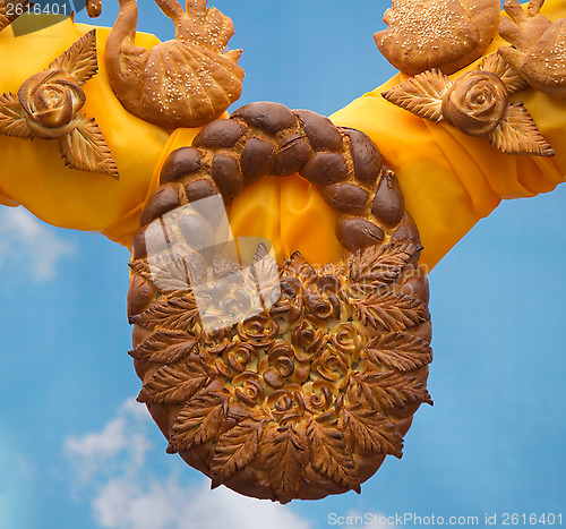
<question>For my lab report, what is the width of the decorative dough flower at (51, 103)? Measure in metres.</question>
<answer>roughly 0.07 meters</answer>
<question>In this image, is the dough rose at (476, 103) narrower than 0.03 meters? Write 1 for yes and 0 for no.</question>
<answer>0</answer>
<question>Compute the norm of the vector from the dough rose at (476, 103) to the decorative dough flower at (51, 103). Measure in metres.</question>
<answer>roughly 0.48 meters</answer>
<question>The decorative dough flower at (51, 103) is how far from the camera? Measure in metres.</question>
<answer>roughly 1.49 meters</answer>
